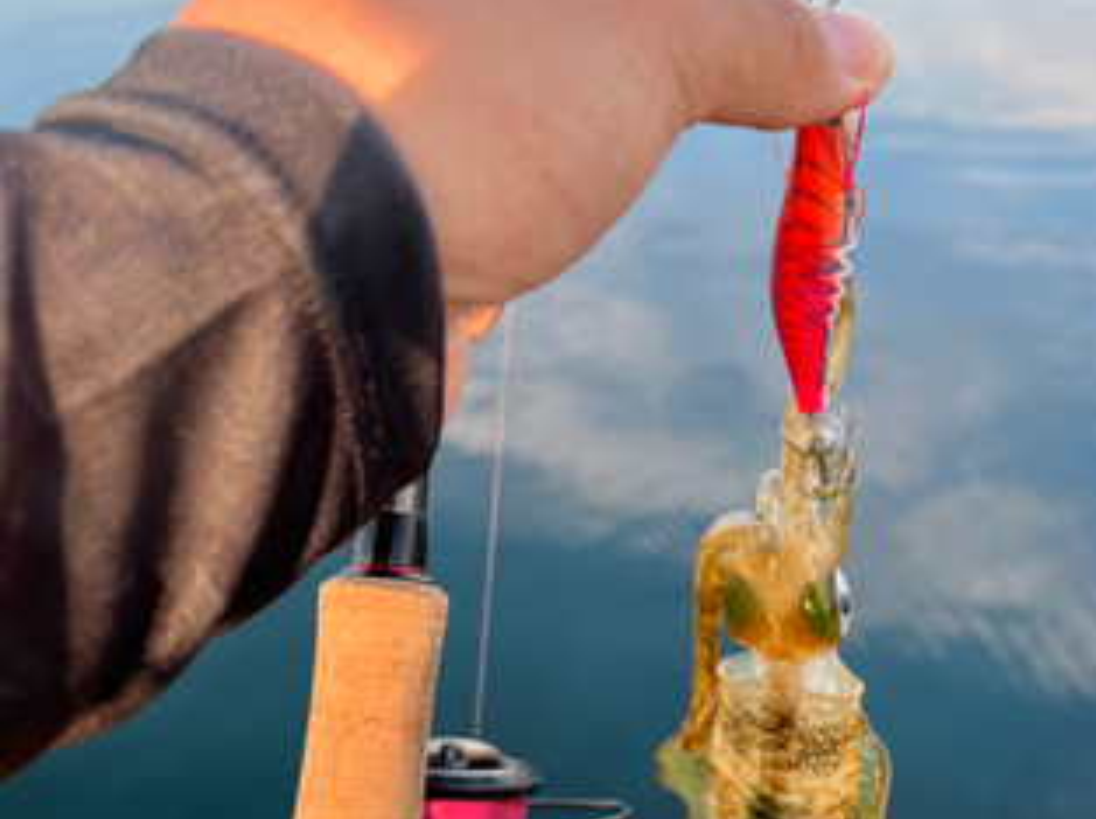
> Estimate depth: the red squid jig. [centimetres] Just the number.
45.1
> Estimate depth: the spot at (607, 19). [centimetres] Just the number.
29.2
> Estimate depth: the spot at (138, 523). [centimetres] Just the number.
24.6
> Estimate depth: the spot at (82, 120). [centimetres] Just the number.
24.2
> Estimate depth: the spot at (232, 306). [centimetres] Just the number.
23.9
